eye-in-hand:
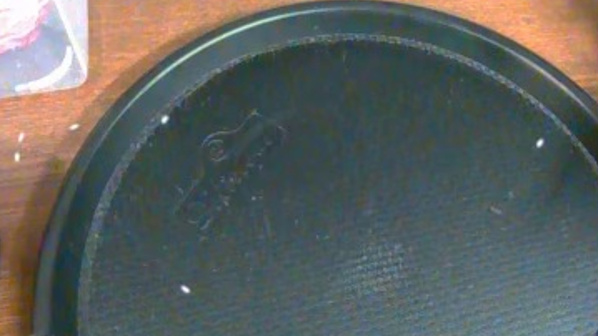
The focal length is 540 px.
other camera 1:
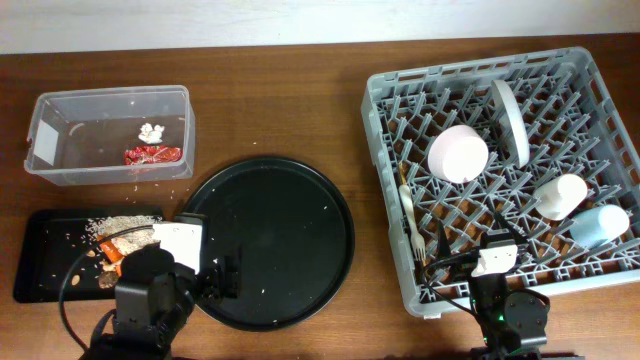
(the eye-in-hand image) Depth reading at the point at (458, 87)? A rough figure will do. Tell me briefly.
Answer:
About 367 mm.
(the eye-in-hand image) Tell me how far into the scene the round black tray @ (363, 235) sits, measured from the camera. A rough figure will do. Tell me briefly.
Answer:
Somewhere near 321 mm.
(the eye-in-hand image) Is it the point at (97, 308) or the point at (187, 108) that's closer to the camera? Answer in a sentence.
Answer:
Pretty sure it's the point at (97, 308).
